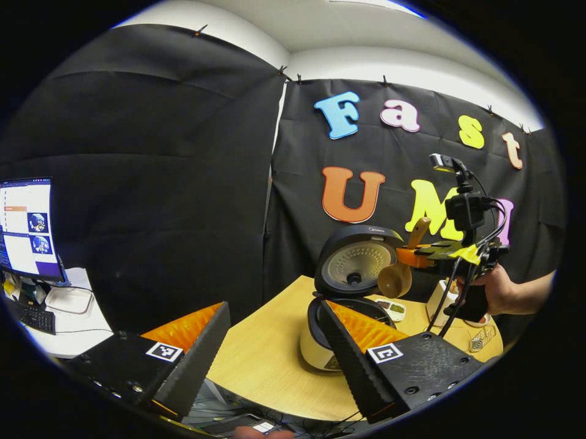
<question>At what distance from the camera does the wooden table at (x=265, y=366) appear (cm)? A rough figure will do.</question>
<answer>34</answer>
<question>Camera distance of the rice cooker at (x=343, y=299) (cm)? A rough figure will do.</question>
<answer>48</answer>
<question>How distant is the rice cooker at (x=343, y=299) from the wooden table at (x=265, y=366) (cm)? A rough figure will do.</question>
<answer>29</answer>
